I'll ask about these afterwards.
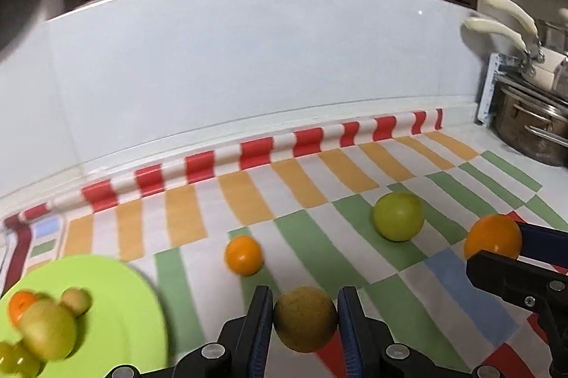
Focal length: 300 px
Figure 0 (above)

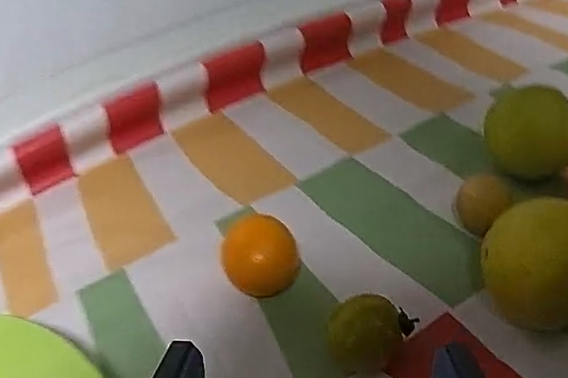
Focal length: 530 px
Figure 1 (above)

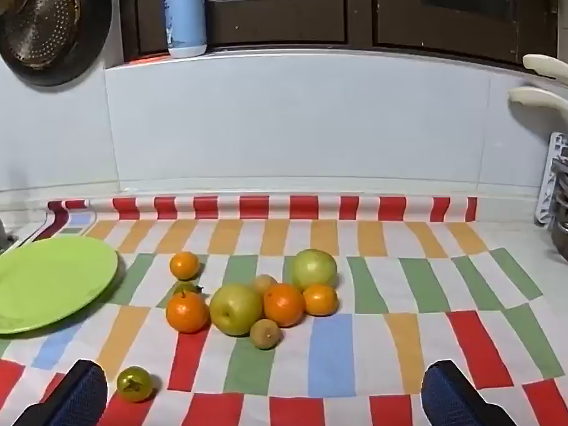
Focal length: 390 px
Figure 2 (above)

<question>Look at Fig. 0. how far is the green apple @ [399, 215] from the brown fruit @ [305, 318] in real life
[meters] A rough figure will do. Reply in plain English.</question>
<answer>Roughly 0.18 metres in a straight line.</answer>
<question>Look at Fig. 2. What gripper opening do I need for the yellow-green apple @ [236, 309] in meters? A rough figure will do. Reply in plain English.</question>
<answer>0.05 metres wide.</answer>
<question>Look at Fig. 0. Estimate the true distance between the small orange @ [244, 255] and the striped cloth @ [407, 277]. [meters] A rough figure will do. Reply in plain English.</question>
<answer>Roughly 0.14 metres in a straight line.</answer>
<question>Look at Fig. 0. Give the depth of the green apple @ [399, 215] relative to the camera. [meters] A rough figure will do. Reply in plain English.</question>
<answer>Somewhere near 0.27 metres.</answer>
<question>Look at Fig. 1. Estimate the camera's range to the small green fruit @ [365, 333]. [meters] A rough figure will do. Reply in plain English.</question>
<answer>Around 0.18 metres.</answer>
